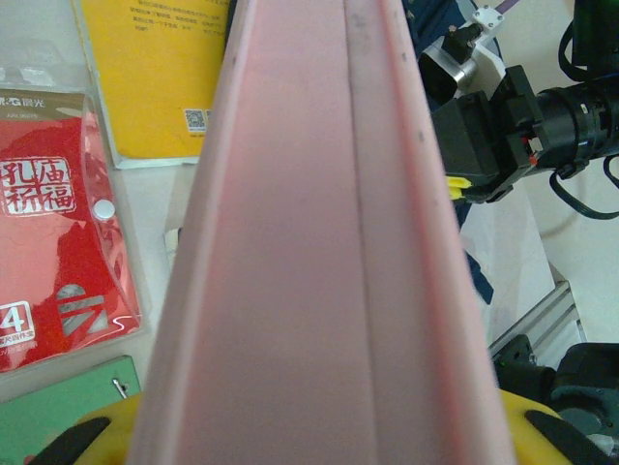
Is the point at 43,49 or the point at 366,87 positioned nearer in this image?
the point at 366,87

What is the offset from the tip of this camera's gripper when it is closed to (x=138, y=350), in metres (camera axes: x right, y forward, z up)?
(-0.114, 0.154, -0.044)

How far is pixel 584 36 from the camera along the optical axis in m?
0.251

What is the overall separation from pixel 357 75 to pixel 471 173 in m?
0.179

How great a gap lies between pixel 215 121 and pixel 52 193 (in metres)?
0.203

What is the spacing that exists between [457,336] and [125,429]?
0.055 metres

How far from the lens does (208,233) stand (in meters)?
0.068

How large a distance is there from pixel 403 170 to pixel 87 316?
0.225m

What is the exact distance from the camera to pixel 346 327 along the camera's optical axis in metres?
0.063

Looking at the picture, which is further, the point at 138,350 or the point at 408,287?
the point at 138,350

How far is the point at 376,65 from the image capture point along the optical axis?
95mm

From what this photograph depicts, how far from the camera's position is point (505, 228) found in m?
0.576

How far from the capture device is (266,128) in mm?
82

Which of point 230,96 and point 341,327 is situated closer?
point 341,327

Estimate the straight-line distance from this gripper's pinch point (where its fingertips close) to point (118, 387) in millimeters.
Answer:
183

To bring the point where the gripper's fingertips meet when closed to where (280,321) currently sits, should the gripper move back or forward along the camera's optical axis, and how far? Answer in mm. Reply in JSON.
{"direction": "back", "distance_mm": 31}

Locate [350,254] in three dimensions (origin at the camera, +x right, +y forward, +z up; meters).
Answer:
(0.007, 0.070, -0.004)

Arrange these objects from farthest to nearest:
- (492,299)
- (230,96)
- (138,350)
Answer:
1. (492,299)
2. (138,350)
3. (230,96)

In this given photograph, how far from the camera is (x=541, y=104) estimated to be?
0.843ft

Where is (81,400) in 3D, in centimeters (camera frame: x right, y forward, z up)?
(-12.9, 21.2, -9.6)

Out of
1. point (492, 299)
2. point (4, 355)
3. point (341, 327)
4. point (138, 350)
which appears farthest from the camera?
point (492, 299)

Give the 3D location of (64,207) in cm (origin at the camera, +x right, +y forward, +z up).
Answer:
(-15.2, 23.2, 1.4)

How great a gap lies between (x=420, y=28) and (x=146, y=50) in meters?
0.272

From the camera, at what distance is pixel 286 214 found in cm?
7.2

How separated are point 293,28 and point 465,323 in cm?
8.4

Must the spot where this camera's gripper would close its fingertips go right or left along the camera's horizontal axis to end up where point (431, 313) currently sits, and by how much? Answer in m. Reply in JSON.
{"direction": "right", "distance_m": 0.019}

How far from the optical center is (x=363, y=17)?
105 mm
